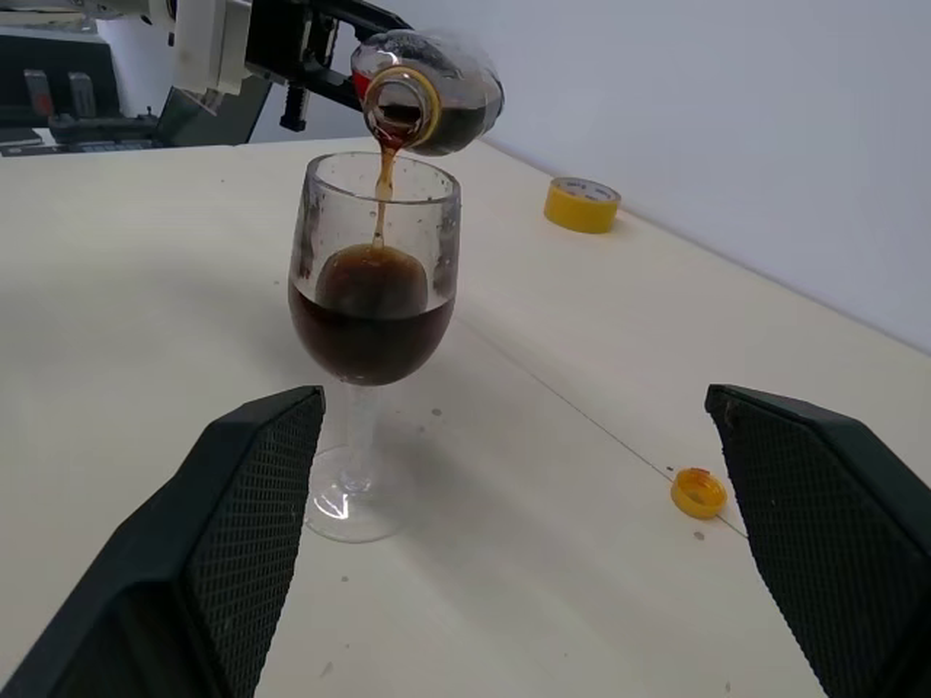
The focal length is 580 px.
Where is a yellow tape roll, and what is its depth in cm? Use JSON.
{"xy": [581, 201], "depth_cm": 66.7}
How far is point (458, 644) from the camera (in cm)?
24.9
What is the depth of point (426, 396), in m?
0.384
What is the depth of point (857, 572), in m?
0.066
